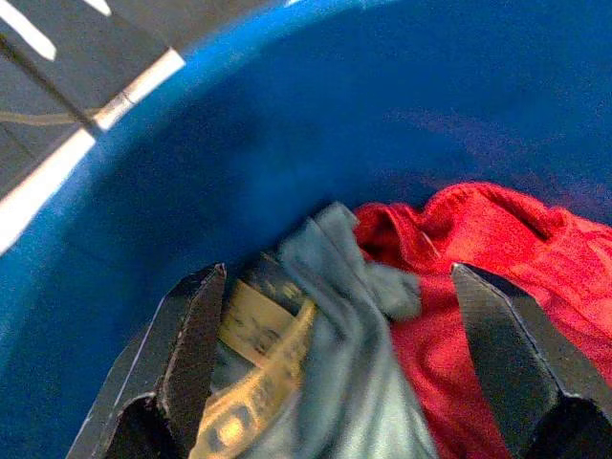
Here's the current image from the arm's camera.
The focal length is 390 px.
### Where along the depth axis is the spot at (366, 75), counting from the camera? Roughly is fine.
roughly 160 millimetres

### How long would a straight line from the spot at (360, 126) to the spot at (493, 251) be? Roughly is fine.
roughly 94 millimetres

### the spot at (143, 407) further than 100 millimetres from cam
nope

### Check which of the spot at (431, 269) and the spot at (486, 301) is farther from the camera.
the spot at (431, 269)

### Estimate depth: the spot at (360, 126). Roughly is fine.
roughly 189 millimetres

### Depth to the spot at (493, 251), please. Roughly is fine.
roughly 199 millimetres

